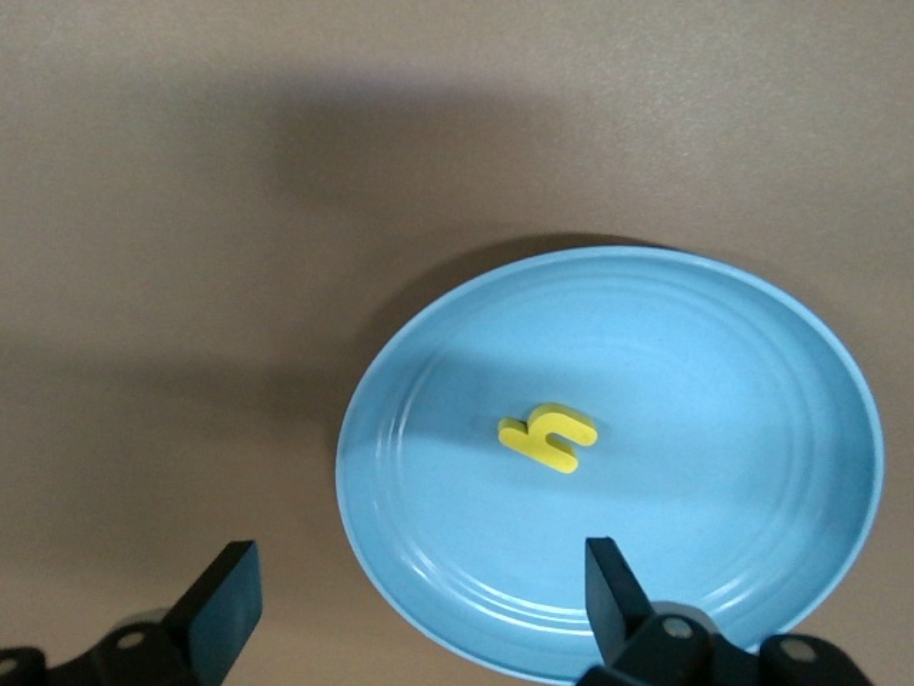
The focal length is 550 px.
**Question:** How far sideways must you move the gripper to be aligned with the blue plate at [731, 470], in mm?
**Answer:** Right: 119mm.

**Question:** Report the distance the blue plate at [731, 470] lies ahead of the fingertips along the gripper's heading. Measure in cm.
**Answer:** ~5.3cm.

